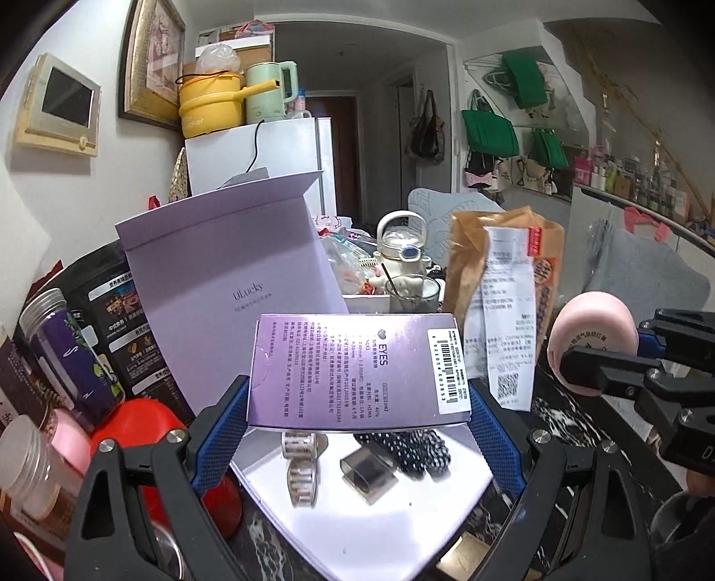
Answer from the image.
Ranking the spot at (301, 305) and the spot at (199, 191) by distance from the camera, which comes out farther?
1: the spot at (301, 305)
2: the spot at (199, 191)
2
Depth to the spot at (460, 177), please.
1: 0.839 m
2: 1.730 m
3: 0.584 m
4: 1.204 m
2
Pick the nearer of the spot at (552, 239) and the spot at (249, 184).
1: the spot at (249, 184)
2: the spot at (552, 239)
1
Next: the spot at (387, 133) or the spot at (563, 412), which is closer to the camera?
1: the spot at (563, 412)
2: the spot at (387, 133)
1
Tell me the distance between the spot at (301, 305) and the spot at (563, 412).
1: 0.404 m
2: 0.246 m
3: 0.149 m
1
